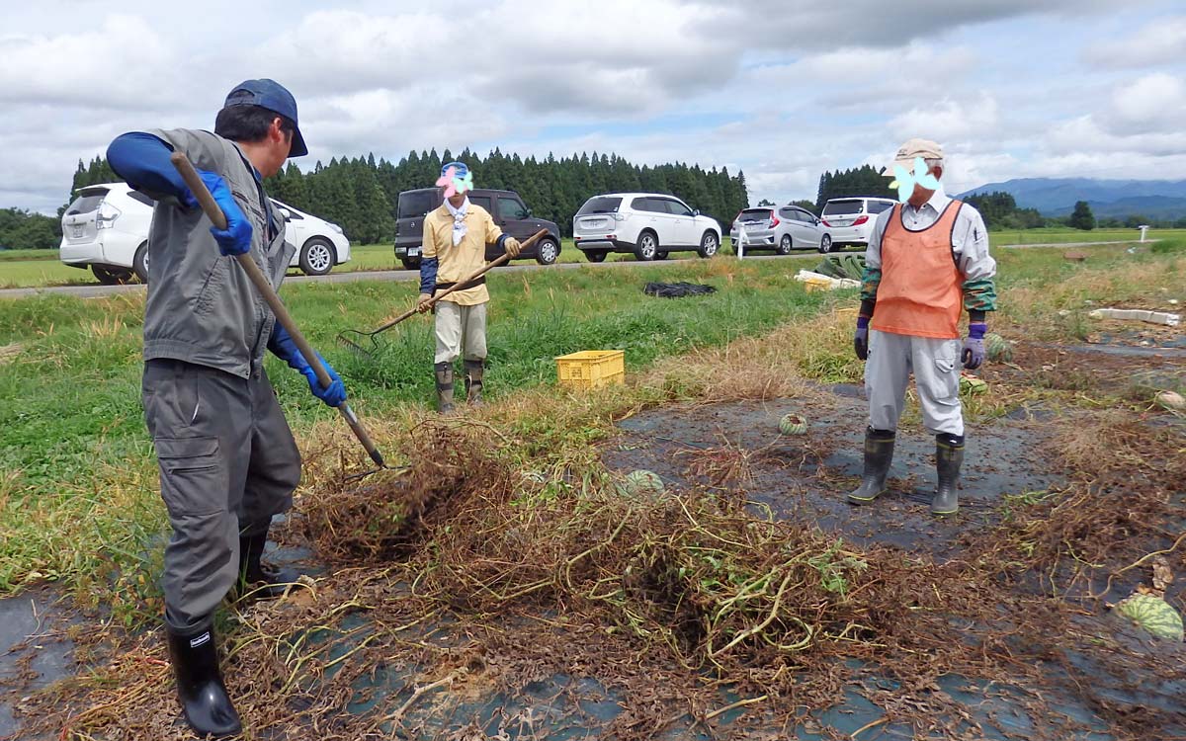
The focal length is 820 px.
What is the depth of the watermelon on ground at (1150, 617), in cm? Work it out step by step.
Opposite edges: (1124, 599), (1185, 636)
Physical size ≈ 25.5 cm
Size in the image = √((1185 - 1124)² + (636 - 599)²) = 71 px
Distance from the camera = focal length × physical size / size in the image = 820 × 25.5 / 71 = 294.5 cm
